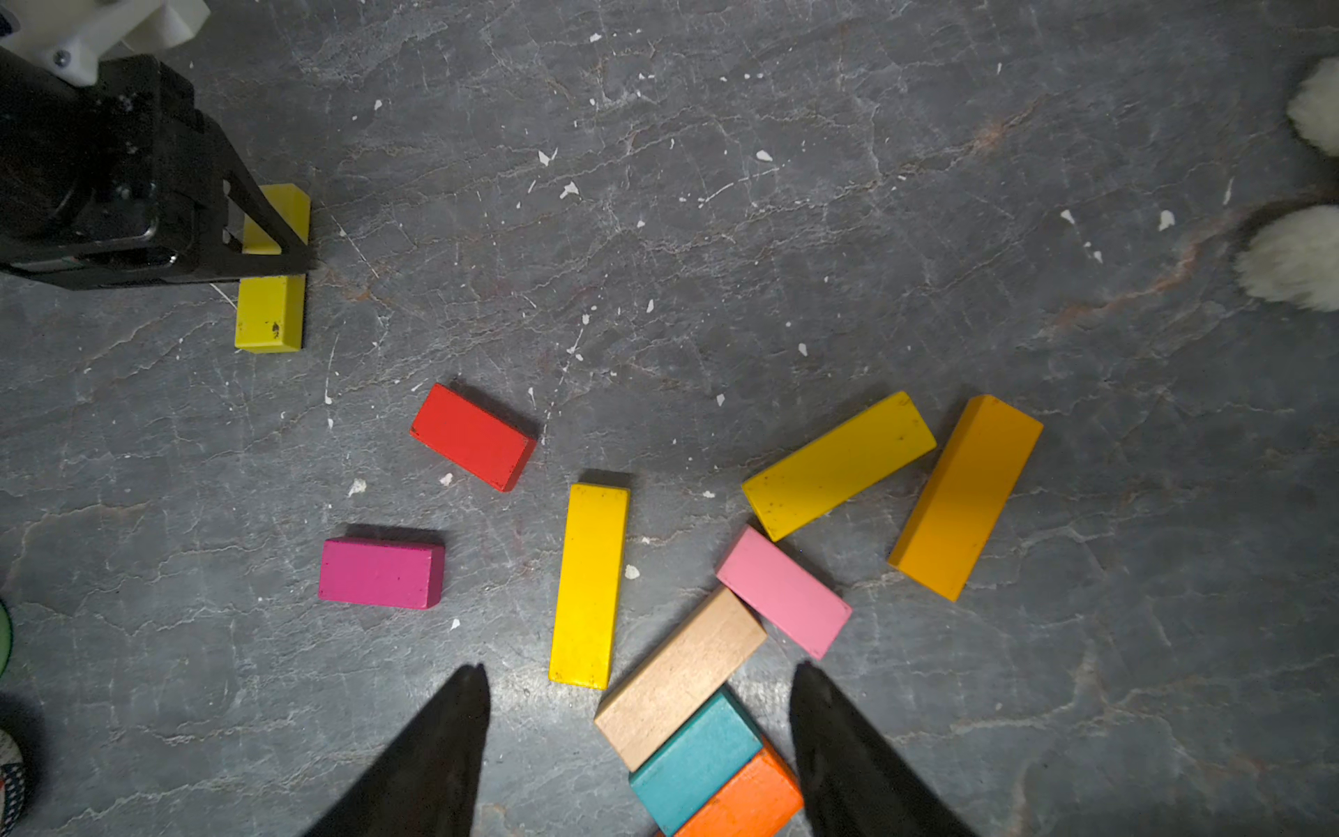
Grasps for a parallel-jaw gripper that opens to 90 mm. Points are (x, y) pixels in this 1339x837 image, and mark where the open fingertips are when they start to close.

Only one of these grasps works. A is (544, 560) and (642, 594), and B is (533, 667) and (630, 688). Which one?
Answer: A

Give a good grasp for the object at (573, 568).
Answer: [[545, 573], [642, 587]]

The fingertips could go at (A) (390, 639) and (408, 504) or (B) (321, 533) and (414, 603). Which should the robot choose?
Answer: A

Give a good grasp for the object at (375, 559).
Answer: [[382, 622], [394, 518]]

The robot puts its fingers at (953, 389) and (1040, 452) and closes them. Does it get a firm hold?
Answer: Yes

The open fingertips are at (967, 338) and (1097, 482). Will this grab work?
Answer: No

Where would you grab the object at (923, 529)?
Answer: [[881, 518], [1009, 519]]

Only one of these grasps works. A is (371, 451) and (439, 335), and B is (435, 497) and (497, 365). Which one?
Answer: B

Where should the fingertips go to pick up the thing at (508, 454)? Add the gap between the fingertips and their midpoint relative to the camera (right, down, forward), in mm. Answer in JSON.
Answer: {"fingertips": [[454, 482], [501, 394]], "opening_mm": 51, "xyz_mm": [-93, 10, 257]}

